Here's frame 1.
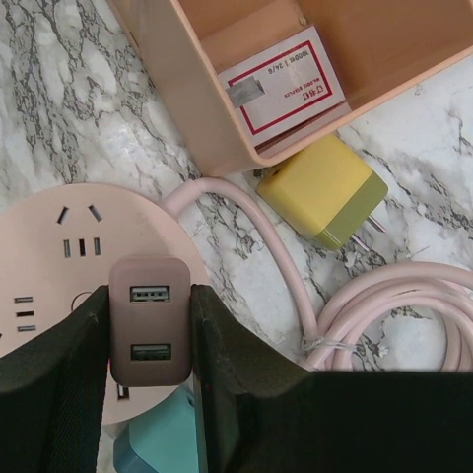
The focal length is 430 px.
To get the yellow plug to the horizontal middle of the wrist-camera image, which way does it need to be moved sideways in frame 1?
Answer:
Left.
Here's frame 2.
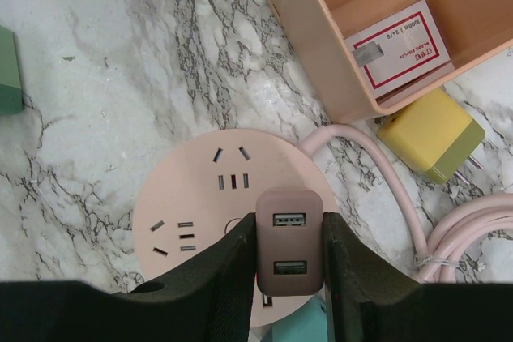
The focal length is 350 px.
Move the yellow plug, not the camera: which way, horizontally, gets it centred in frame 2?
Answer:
Left.
